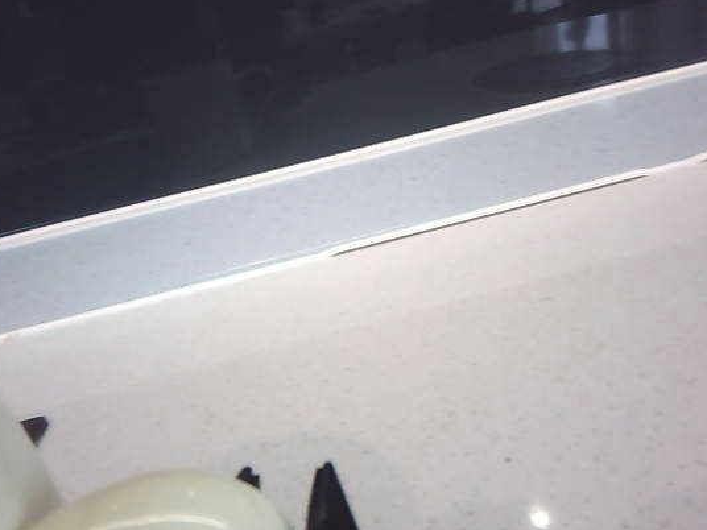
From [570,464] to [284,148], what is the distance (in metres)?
0.245

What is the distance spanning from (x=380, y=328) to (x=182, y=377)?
93 millimetres

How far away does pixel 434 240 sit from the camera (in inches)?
13.83

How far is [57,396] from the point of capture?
0.922 feet

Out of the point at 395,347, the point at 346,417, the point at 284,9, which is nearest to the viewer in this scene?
the point at 346,417

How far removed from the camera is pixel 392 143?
356mm

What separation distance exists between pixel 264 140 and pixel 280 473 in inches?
8.36

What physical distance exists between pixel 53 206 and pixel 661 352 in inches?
12.71

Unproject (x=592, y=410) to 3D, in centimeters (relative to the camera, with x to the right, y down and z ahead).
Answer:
(7.8, 4.7, 19.8)

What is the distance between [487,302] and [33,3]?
0.280 meters

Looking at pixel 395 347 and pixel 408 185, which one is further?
pixel 408 185

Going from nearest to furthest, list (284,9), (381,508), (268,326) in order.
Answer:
1. (381,508)
2. (268,326)
3. (284,9)

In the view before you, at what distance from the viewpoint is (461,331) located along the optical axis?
0.844 feet

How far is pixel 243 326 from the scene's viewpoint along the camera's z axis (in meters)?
0.306

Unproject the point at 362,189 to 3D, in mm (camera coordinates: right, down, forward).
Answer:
(5, -44, 348)

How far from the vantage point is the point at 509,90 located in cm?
36.4

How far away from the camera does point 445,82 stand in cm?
35.8

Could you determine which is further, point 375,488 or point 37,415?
point 37,415

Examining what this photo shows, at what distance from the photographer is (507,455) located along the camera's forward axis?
0.615 feet

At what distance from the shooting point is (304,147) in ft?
1.180

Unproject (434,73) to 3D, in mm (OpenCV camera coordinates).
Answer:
(48, -114, 355)

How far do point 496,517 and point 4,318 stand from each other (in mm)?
302

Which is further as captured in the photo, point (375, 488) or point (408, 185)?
point (408, 185)
